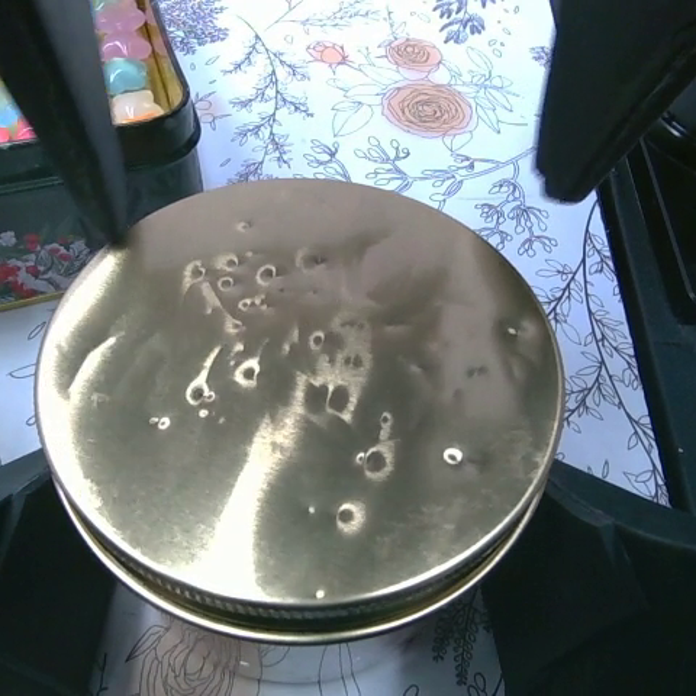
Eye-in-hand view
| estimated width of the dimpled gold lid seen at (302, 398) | 77 mm |
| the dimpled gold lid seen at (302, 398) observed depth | 83 mm |
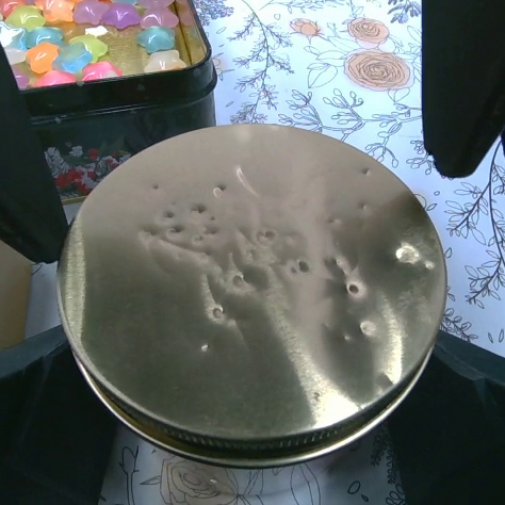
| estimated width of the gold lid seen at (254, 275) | 76 mm |
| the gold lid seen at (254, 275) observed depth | 84 mm |
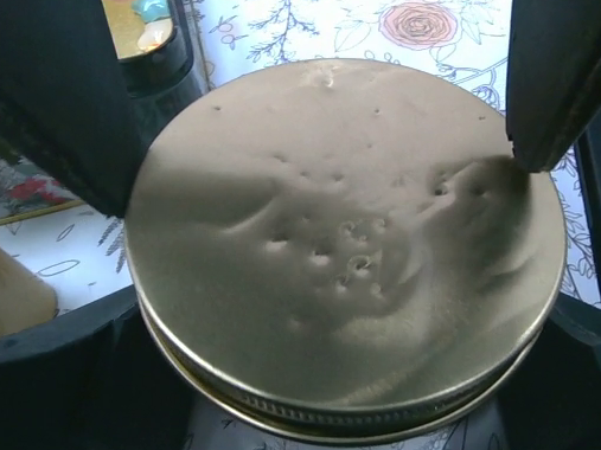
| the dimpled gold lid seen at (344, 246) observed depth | 81 mm |
